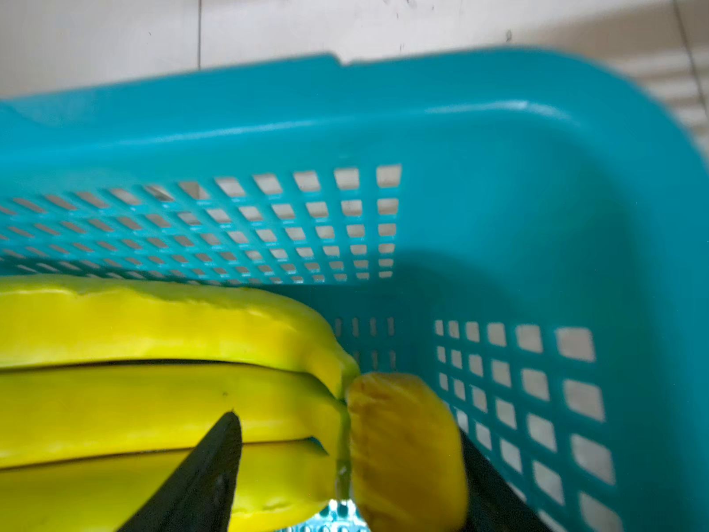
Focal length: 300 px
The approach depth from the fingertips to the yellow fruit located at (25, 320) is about 0.026 m.
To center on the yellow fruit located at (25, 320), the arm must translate left.
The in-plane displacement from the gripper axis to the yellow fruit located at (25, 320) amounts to 0.111 m left and 0.020 m up.
